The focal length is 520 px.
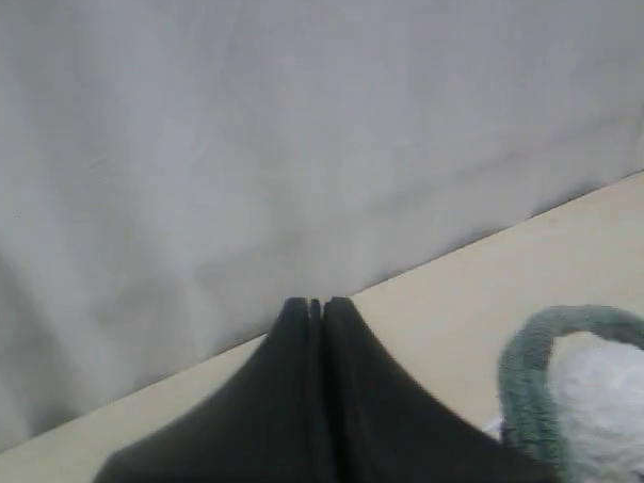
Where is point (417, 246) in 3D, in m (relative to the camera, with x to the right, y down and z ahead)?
(0.128, 0.007, 0.702)

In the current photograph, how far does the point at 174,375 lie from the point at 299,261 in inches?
6.99

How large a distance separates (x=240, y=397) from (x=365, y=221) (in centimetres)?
55.3

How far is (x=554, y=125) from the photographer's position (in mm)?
719

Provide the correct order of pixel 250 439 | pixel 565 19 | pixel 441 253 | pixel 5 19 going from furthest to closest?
pixel 441 253, pixel 565 19, pixel 5 19, pixel 250 439

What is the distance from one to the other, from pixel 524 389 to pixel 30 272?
0.381 meters

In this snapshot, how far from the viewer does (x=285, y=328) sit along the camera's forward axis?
3.93 inches

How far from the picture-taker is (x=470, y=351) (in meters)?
0.615

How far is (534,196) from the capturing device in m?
0.783

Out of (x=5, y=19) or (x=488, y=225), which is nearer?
(x=5, y=19)

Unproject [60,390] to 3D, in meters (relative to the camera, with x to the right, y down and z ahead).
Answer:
(-0.239, 0.136, 0.494)

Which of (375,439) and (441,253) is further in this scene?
(441,253)

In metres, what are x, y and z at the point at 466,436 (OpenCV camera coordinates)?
(0.018, 0.024, 0.066)

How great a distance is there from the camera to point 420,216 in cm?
67.5

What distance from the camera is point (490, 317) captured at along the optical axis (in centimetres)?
65.9

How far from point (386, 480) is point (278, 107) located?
47.0cm

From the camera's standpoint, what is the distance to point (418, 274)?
74.3 cm

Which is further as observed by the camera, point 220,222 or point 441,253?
point 441,253

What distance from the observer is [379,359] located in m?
0.090

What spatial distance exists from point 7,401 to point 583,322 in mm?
475

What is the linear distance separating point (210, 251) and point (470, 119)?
34.9 centimetres

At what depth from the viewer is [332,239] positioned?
1.978ft

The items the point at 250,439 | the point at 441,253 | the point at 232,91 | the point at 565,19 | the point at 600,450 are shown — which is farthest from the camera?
the point at 441,253
